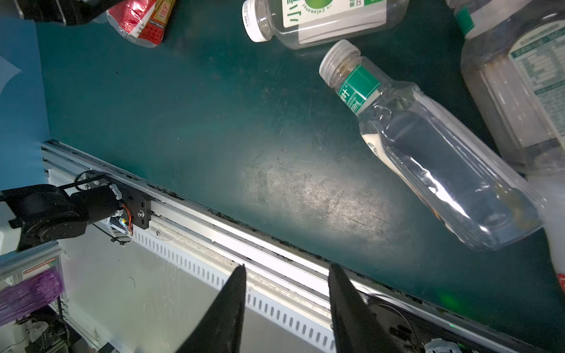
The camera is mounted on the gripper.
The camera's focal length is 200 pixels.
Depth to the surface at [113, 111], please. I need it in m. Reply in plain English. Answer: In camera coordinates, the surface at [113, 111] has a depth of 0.394 m.
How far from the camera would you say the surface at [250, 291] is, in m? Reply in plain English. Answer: Measured from the camera, the surface at [250, 291] is 0.332 m away.
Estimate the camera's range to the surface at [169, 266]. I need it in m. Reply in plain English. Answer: Relative to the camera, the surface at [169, 266] sits at a depth of 0.405 m.
